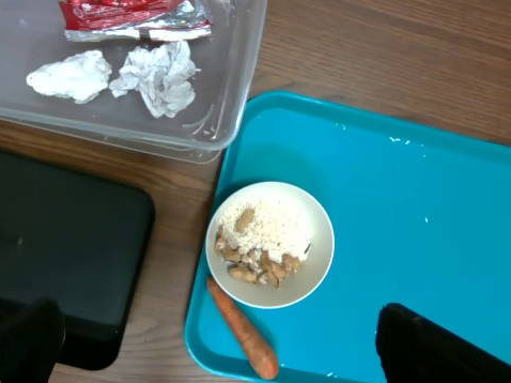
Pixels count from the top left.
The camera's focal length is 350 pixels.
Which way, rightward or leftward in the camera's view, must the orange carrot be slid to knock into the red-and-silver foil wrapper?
leftward
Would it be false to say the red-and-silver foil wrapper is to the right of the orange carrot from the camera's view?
yes
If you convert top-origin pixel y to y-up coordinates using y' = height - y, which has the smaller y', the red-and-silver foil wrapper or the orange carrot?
the orange carrot
